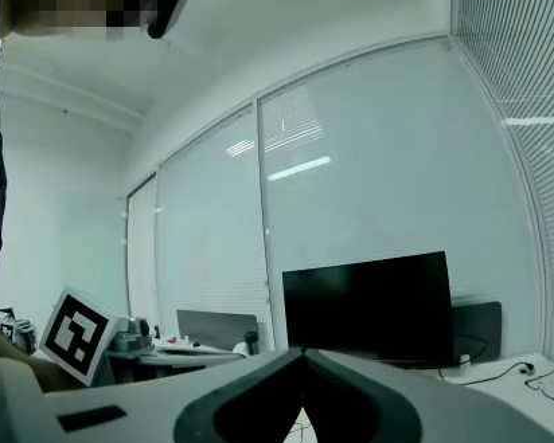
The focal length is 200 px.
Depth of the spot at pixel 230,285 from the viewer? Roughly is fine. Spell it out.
One hundred fifteen centimetres.

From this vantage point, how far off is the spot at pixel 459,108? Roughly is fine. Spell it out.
Sixty-four centimetres.

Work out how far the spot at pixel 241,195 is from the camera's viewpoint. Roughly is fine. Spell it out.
One hundred twenty-two centimetres.

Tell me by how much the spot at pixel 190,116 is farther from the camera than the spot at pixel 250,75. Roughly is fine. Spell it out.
Thirty-six centimetres.

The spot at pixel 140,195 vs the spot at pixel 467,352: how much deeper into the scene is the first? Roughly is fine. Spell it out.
One hundred seventy-four centimetres.

